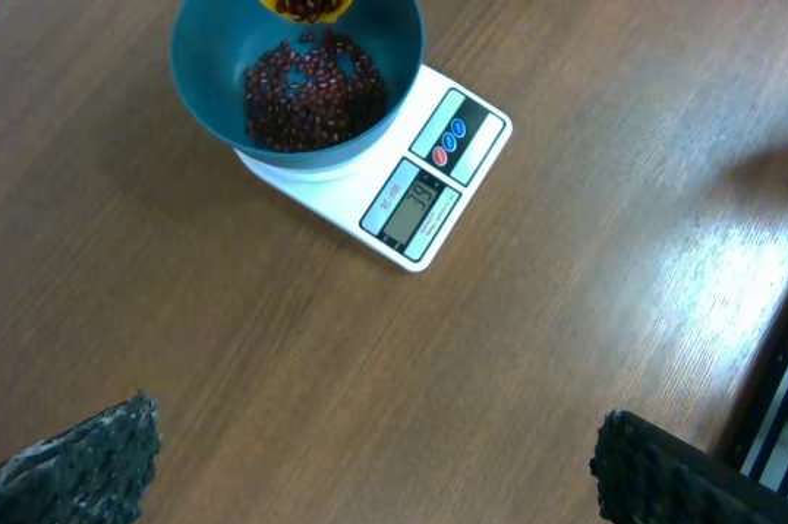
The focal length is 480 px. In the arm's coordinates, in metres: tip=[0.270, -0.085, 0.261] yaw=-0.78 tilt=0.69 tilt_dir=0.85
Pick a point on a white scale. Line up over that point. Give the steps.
White scale: pixel (394, 196)
Where the gripper would land: (401, 392)
Offset right in the picture ≈ -0.005 m
Offset up in the picture ≈ 0.149 m
Picture right, in the arm's axes = (cos(yaw), sin(yaw)) = (cos(-0.78), sin(-0.78)) = (0.711, -0.703)
Picture up, in the arm's axes = (-sin(yaw), cos(yaw)) = (0.703, 0.711)
Move = offset right × picture right + offset up × picture up = -0.005 × (0.711, -0.703) + 0.149 × (0.703, 0.711) = (0.101, 0.109) m
Target = tip + move = (0.270, -0.085) + (0.101, 0.109) = (0.371, 0.024) m
Length of the move = √(0.101² + 0.109²) = 0.149 m
Lined up to begin with (within 0.02 m)? 0.149 ≥ 0.02, so no
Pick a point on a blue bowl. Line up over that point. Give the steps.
Blue bowl: pixel (229, 30)
Where the gripper would land: (401, 392)
Offset right in the picture ≈ -0.129 m
Offset up in the picture ≈ 0.264 m
Picture right, in the arm's axes = (cos(yaw), sin(yaw)) = (cos(-0.78), sin(-0.78)) = (0.711, -0.703)
Picture up, in the arm's axes = (-sin(yaw), cos(yaw)) = (0.703, 0.711)
Move = offset right × picture right + offset up × picture up = -0.129 × (0.711, -0.703) + 0.264 × (0.703, 0.711) = (0.094, 0.278) m
Target = tip + move = (0.270, -0.085) + (0.094, 0.278) = (0.364, 0.193) m
Length of the move = √(0.094² + 0.278²) = 0.293 m
Lined up to begin with (within 0.02 m)? 0.293 ≥ 0.02, so no
